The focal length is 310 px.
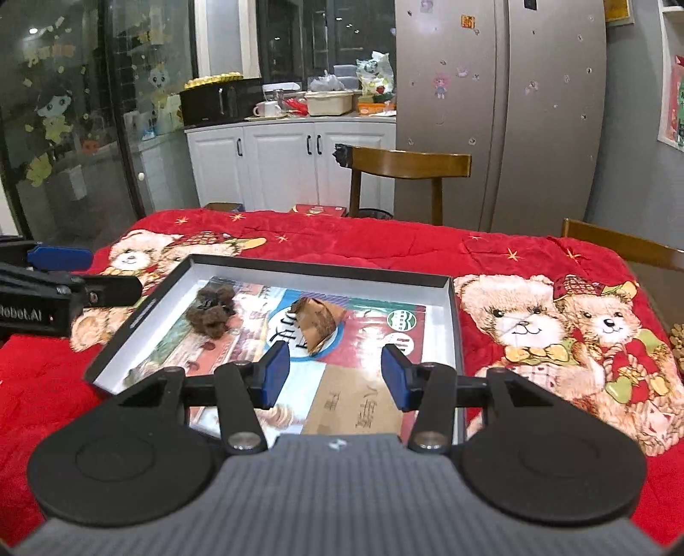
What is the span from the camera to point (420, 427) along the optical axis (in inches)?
2.41

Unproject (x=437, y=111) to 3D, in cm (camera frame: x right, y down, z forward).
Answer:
(39.2, -63.3, 110.6)

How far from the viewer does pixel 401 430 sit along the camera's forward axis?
219mm

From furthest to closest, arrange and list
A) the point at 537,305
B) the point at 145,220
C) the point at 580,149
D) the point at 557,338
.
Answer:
1. the point at 580,149
2. the point at 145,220
3. the point at 537,305
4. the point at 557,338

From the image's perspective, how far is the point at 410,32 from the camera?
37.24 inches

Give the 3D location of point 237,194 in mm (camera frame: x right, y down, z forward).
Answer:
(-657, -502, 1968)

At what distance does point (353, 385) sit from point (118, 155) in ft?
6.32

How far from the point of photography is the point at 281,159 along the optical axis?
174.8 centimetres

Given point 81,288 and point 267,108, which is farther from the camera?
point 267,108

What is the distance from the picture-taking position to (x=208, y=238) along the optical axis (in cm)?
50.9

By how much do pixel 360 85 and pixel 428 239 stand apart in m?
1.64

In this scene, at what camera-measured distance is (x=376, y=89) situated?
1584 mm

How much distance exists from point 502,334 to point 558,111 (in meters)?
1.20

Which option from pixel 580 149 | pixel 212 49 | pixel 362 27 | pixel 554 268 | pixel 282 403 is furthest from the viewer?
pixel 212 49

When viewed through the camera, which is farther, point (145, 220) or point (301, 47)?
point (301, 47)

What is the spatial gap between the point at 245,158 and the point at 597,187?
192.6 cm

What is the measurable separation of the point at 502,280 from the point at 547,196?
3.594 feet

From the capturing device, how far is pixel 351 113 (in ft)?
5.50

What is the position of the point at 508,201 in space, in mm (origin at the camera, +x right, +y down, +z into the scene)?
(736, -304, 1218)

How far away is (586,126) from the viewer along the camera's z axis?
3.033ft

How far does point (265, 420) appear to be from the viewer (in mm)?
231

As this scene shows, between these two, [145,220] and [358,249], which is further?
[145,220]

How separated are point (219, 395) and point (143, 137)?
7.024ft
